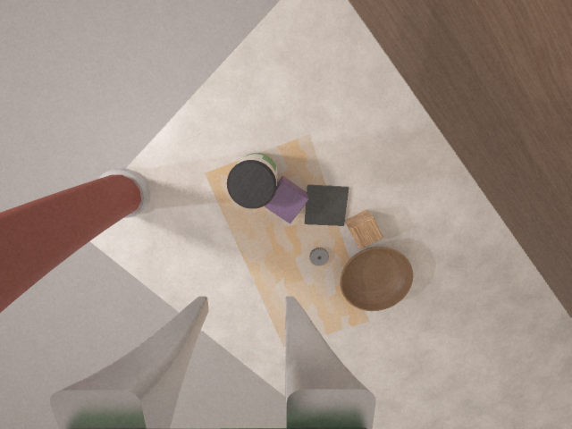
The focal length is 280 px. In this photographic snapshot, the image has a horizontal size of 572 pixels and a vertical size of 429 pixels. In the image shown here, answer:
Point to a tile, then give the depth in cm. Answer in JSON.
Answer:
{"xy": [326, 205], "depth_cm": 52.7}

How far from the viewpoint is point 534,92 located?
634 millimetres

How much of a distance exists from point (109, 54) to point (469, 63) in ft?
4.71

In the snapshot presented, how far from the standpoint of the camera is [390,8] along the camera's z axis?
33.47 inches

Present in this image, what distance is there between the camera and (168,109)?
52.97 inches

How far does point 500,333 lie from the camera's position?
0.64m

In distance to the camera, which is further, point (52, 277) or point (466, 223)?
point (52, 277)

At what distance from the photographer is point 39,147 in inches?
54.69

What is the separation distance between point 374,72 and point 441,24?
44.3 cm

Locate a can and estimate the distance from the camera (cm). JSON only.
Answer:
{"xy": [253, 180], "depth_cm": 40.6}

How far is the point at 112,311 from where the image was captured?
5.579 ft

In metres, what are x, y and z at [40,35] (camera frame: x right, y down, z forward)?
(-1.093, -0.798, 1.239)

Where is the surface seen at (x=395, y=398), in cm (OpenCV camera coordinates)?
(27.5, 46.1, 69.8)

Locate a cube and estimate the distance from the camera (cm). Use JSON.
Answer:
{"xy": [364, 229], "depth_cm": 50.1}

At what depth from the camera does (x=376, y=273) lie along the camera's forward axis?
579 mm

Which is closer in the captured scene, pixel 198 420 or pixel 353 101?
pixel 353 101

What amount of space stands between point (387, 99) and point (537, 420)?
0.92m

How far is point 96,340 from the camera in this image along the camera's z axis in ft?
5.80

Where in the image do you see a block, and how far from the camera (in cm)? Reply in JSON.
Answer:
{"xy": [287, 200], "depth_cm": 47.4}

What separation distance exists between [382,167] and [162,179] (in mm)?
408

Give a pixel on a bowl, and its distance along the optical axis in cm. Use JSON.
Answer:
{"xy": [376, 279], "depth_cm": 58.4}

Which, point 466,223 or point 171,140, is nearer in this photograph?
point 171,140

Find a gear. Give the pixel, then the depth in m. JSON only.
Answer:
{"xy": [317, 253], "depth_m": 0.557}
